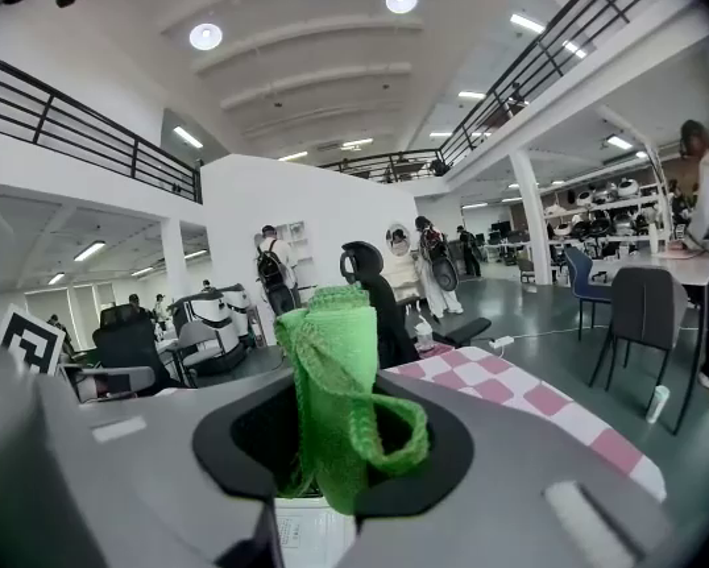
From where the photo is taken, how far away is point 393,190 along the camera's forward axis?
3270mm

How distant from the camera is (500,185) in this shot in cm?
412.7

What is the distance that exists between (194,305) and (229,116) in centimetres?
531.1

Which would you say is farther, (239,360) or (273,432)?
(239,360)

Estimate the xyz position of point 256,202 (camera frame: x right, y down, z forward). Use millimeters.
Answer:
(-1701, -1424, 3043)

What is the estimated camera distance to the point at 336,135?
4933mm

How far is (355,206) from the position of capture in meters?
3.198

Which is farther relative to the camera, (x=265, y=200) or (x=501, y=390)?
(x=265, y=200)

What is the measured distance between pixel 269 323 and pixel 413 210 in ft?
10.096

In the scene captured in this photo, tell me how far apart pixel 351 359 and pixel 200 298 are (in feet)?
8.975

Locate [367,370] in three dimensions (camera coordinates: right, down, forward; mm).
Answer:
(6, 39, 84)

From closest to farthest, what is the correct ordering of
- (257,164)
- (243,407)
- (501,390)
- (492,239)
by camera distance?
(243,407), (501,390), (257,164), (492,239)

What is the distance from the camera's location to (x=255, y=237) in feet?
10.114

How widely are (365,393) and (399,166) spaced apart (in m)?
5.513

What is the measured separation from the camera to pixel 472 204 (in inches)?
181.56

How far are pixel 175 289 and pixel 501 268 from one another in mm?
6512

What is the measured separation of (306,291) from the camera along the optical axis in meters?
3.174

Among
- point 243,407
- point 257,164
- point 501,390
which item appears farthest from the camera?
point 257,164

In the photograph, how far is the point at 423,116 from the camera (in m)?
4.207

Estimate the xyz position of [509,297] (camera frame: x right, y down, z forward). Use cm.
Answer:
(249.0, 23.2, 278.0)

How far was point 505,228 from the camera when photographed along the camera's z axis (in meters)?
4.379

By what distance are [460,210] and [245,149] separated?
6596 mm

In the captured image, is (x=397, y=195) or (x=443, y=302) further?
(x=397, y=195)
